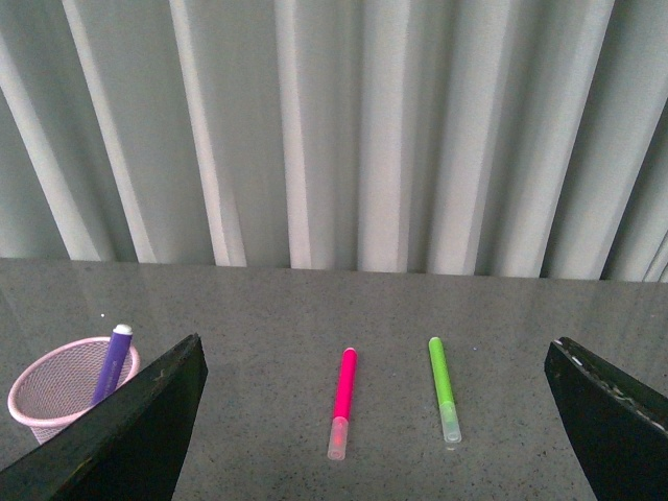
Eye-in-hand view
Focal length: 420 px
From the camera's view, which side of the purple pen seen at (121,336) should I push, right or left, to slide it toward the pink pen seen at (349,360)?
(1) left
(2) right
(1)
If a flashlight at the pink pen seen at (349,360) were aimed straight at the purple pen seen at (121,336), which way across the photo would its beam point, right or left?
(1) right
(2) left
(2)
In a depth map coloured red for near and blue for far, would the purple pen seen at (121,336) be redder than the pink pen seen at (349,360)?
(1) yes
(2) no
(1)
If a second camera were placed far out along the first camera's view direction, facing back at it, which object would it see as closer, the purple pen seen at (121,336) or the pink pen seen at (349,360)?
(1) the pink pen
(2) the purple pen
(1)
